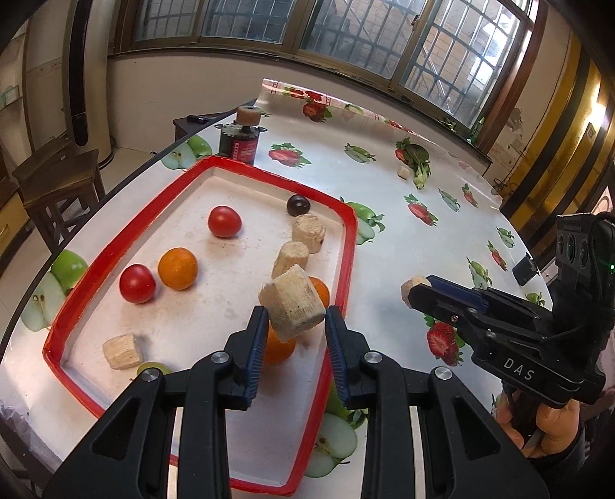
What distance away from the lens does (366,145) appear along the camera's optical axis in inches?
21.45

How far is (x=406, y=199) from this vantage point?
16.31 inches

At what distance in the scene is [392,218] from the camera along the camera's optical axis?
354 millimetres

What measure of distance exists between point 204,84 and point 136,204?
1.384m

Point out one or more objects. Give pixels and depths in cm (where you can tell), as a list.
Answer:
- dark plum (298,205): 27.5 cm
- red-rimmed white tray (348,245): 26.0 cm
- wooden stool (57,184)
- beige chunk (292,303): 11.3 cm
- dark red jar (239,144): 29.7 cm

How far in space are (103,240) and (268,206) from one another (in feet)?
0.640

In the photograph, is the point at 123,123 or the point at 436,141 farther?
the point at 123,123

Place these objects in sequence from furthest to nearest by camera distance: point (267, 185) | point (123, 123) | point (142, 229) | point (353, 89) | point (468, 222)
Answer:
point (123, 123) > point (353, 89) > point (468, 222) > point (267, 185) > point (142, 229)

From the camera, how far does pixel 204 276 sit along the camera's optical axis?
20.3 centimetres

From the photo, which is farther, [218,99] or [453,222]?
[218,99]

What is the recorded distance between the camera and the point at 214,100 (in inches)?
46.95

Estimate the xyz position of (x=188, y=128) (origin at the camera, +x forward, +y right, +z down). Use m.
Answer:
(0.947, -0.518, -0.594)

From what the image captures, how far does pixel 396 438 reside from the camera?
1.60 inches

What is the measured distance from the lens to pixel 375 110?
109.3cm

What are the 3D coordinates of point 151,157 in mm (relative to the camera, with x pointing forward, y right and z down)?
(1498, -1124, -740)

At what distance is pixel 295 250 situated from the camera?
206 millimetres

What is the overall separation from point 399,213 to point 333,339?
337 mm

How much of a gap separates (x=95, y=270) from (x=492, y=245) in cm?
72.9
